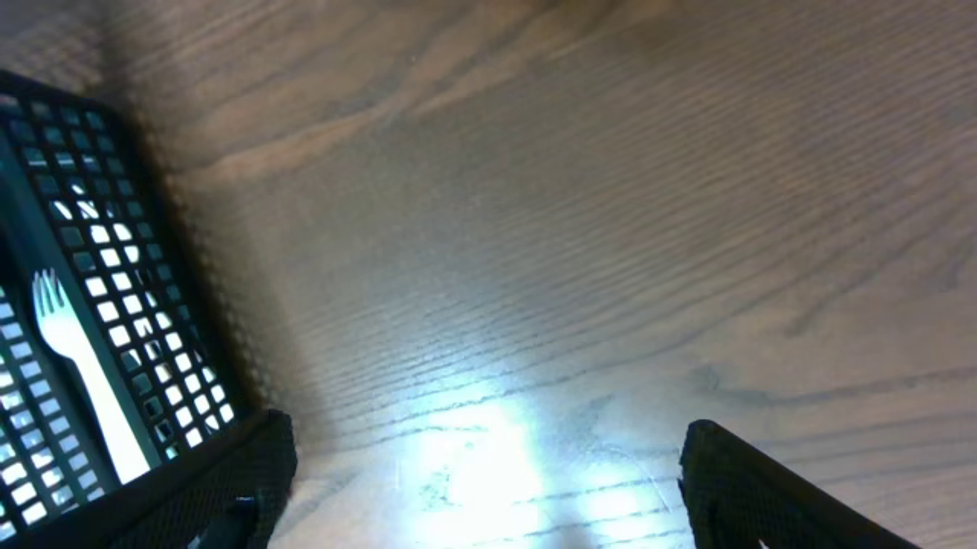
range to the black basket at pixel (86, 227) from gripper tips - 23.2 centimetres
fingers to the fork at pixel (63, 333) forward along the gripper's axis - 17.3 centimetres
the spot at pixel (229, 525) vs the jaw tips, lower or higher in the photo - lower
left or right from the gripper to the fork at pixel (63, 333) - left
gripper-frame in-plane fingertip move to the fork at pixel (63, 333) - 24.8 centimetres left, 8.1 centimetres down
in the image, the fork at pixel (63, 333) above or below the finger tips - above
